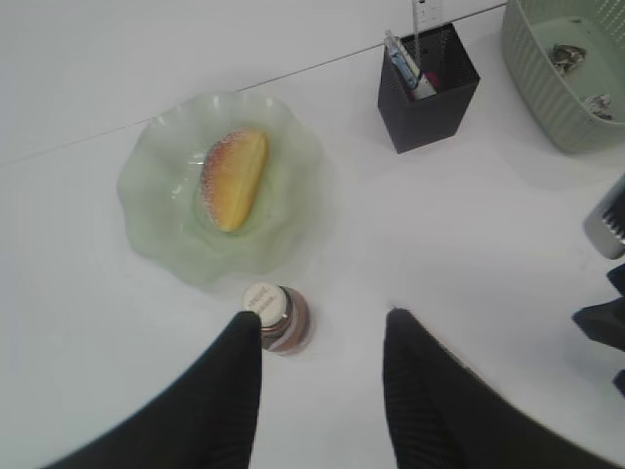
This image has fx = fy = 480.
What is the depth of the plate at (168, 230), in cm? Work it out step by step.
Actual span ≈ 20.9 cm
Opposite edges: (122, 205), (320, 167)
Span in pixels = √((320 - 122)² + (205 - 167)²) = 202 px
Depth = focal length · actual span / span in pixels = 480 · 20.9 / 202 = 49.7 cm
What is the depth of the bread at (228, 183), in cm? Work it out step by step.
Actual span ≈ 10.9 cm
Opposite edges: (216, 225), (245, 129)
Span in pixels = √((245 - 216)² + (225 - 129)²) = 100 px
Depth = focal length · actual span / span in pixels = 480 · 10.9 / 100 = 52.3 cm
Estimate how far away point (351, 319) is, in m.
0.50
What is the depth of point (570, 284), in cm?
49.6
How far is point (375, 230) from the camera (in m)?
0.53
